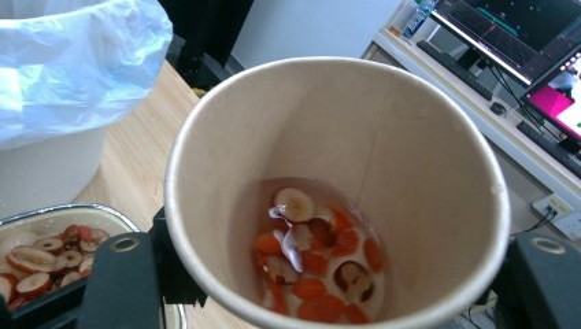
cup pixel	(384, 156)
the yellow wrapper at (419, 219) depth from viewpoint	Not found
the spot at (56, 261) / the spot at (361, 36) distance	1418 mm
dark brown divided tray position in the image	Not found
